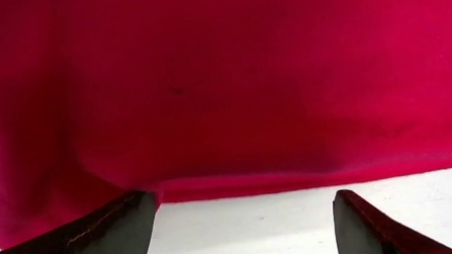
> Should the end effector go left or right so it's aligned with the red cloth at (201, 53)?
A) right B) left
B
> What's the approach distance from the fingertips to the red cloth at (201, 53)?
1.1 centimetres
